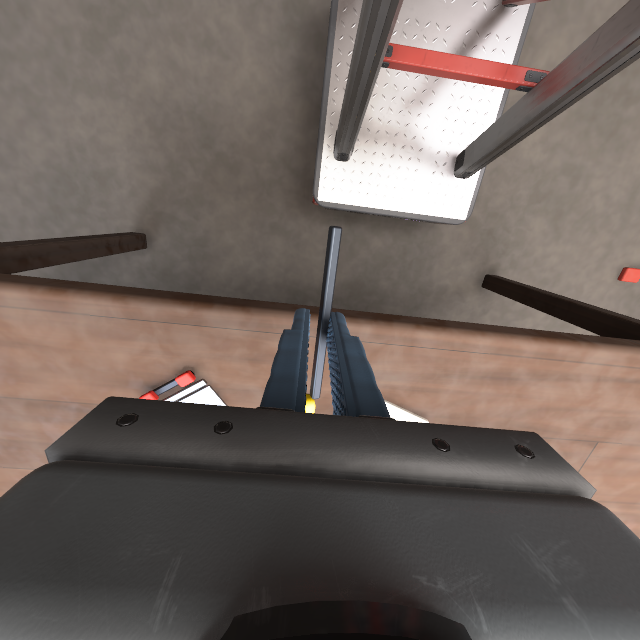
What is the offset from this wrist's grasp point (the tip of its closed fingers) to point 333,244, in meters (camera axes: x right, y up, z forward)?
(0.010, 0.055, -0.030)

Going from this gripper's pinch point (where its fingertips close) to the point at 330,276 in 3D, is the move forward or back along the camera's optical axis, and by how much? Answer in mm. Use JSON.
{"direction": "back", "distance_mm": 22}

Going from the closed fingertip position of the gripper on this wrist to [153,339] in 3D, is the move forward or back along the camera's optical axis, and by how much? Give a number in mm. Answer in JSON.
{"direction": "forward", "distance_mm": 134}

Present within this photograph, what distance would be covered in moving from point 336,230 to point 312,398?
0.135 m

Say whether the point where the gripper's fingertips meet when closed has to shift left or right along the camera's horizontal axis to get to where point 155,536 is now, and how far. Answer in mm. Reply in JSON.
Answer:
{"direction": "left", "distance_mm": 26}

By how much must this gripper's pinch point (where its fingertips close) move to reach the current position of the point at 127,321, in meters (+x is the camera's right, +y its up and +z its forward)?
(-0.243, 0.002, 0.124)

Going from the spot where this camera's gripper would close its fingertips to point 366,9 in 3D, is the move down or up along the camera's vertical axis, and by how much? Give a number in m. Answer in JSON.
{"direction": "up", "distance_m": 0.453}

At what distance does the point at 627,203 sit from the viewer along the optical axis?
41.40 inches

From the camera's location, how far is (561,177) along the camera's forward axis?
39.79 inches

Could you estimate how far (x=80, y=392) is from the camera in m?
0.369

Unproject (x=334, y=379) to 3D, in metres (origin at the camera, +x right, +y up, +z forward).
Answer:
(0.007, -0.031, 0.135)

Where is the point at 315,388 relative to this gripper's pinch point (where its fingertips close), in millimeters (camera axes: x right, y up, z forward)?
(-2, -54, 9)

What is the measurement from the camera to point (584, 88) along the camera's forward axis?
1.507 feet

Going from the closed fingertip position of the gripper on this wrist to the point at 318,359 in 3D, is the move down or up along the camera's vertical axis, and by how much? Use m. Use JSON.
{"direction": "down", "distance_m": 0.028}

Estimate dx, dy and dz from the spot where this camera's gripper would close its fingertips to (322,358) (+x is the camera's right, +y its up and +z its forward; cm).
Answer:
(0.3, -2.7, 0.1)

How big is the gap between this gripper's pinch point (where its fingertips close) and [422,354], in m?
0.214

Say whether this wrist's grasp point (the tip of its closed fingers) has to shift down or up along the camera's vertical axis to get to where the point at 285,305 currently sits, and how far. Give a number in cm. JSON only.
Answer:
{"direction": "up", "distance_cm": 2.3}

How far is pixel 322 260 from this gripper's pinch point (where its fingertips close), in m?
0.928
